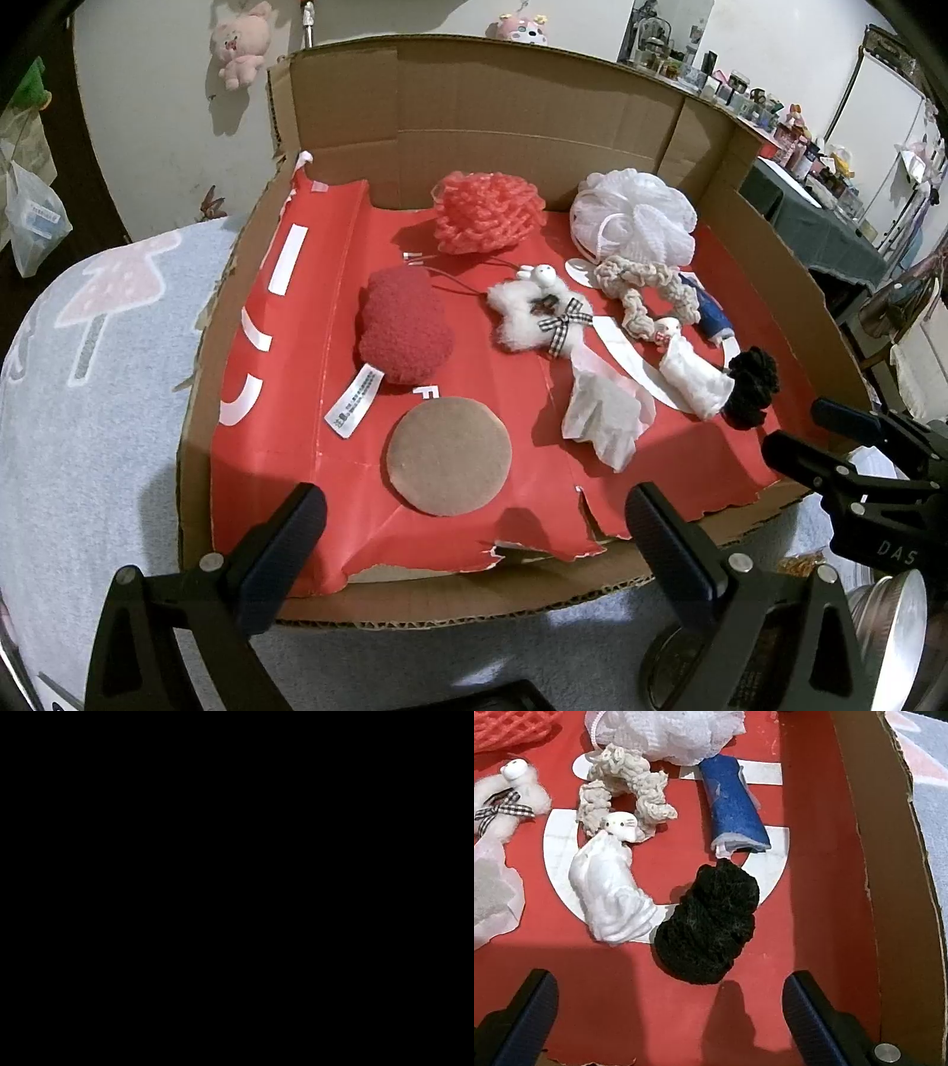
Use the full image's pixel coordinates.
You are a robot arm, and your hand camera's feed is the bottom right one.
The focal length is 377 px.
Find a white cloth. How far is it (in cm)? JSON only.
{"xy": [613, 895], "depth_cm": 16.2}
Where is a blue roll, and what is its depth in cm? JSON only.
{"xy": [731, 810], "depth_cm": 18.7}
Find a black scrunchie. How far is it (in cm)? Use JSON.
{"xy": [710, 925], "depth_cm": 14.3}
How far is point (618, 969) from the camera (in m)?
0.16
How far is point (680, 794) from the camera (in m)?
0.22
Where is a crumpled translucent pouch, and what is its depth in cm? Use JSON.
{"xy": [478, 897], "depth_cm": 16.6}
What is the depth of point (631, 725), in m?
0.20
